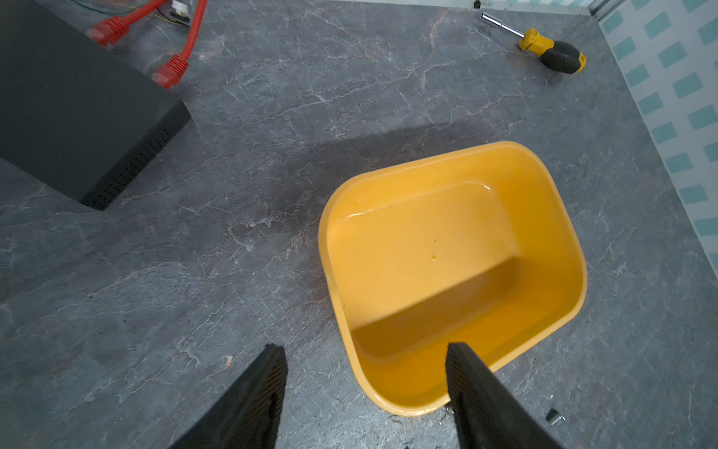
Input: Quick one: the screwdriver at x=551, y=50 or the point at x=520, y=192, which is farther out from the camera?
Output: The screwdriver at x=551, y=50
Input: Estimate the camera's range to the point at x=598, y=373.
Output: 30.0 cm
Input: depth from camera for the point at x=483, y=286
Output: 27.7 cm
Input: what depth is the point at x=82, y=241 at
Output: 18.6 cm
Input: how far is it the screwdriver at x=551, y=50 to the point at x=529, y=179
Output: 25.9 cm
